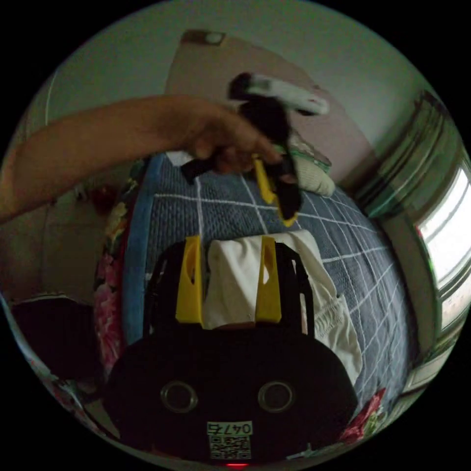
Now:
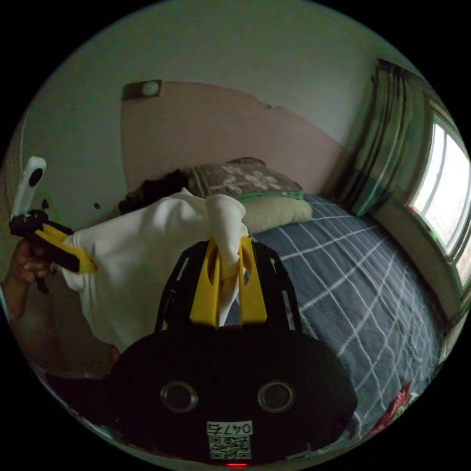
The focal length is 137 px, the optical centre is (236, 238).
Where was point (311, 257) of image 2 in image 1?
[328, 225]
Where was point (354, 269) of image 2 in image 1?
[360, 253]
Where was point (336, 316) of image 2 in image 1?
[345, 282]
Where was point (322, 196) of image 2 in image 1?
[341, 187]
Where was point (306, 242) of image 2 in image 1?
[325, 212]
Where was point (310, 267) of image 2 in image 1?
[327, 232]
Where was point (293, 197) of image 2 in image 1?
[322, 169]
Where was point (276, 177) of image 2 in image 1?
[311, 147]
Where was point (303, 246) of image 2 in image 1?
[322, 214]
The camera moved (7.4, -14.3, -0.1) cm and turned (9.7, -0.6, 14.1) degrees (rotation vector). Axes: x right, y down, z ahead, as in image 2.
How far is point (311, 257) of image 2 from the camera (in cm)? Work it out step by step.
Match in image 1: (328, 225)
Lens distortion: too large to triangulate
Depth ≈ 52.1 cm
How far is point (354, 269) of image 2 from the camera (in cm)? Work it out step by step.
Match in image 1: (360, 253)
Lens distortion: too large to triangulate
Depth ≈ 51.2 cm
